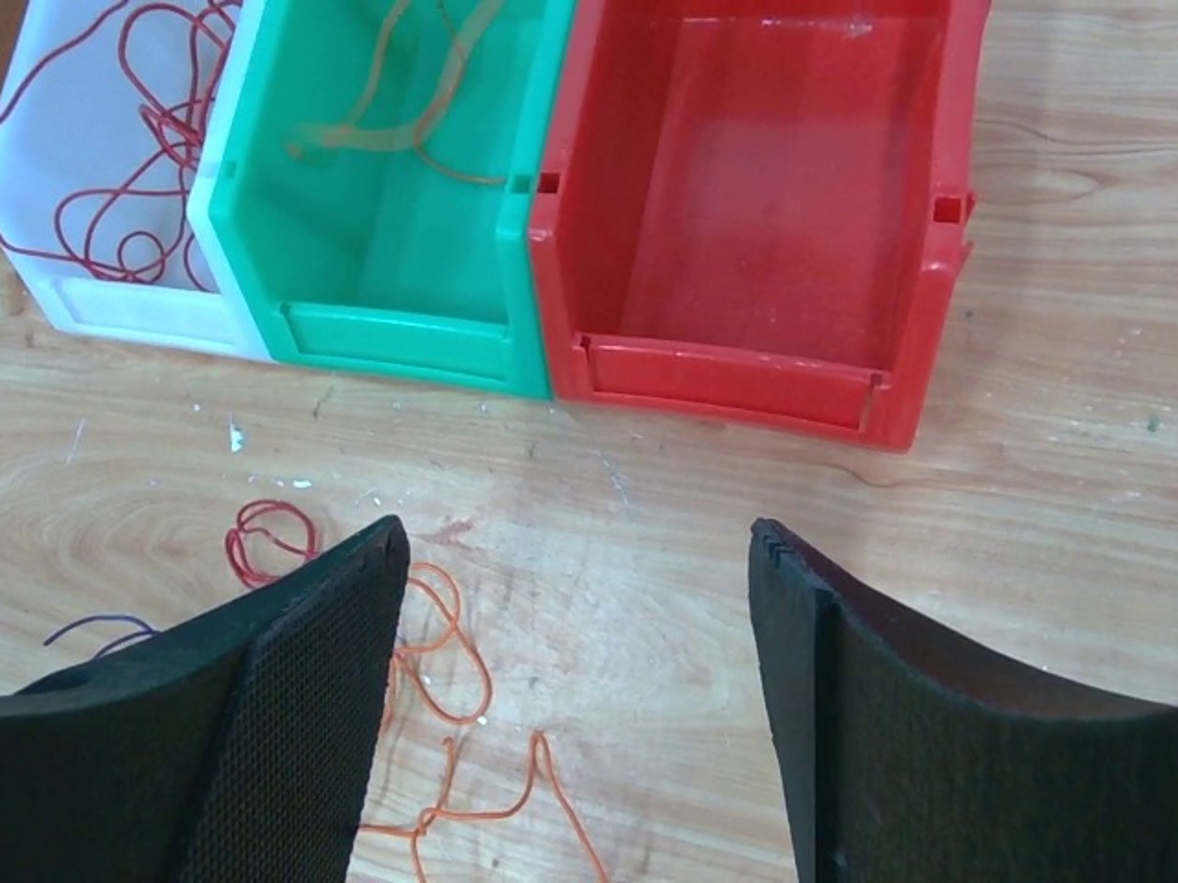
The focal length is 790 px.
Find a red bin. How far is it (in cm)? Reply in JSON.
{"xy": [757, 201], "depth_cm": 30.1}
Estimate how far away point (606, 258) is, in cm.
27.9
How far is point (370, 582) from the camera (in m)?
0.12
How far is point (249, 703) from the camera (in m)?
0.08
